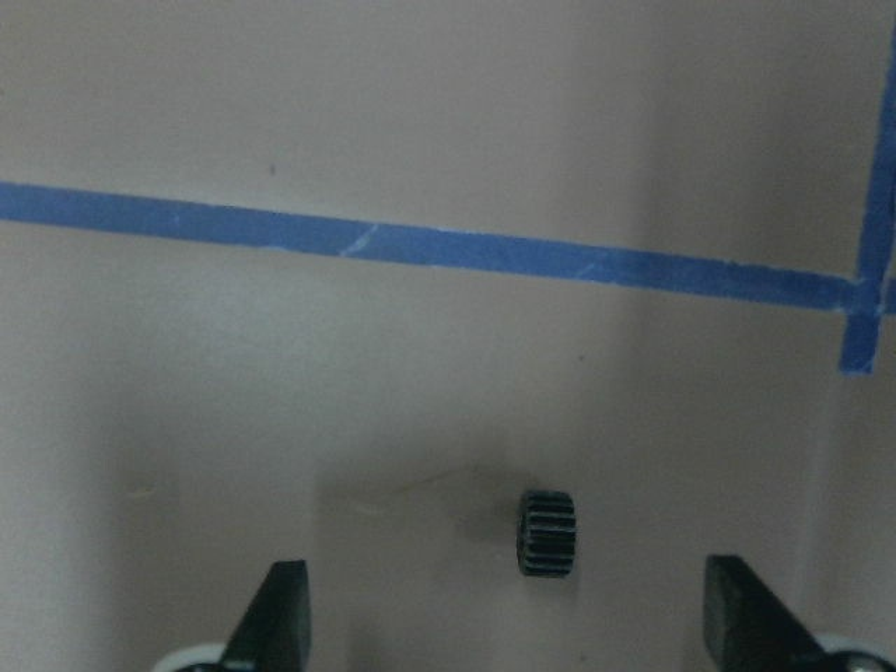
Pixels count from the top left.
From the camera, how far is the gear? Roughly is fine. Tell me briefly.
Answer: 17 cm.
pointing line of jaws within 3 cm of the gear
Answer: Yes.
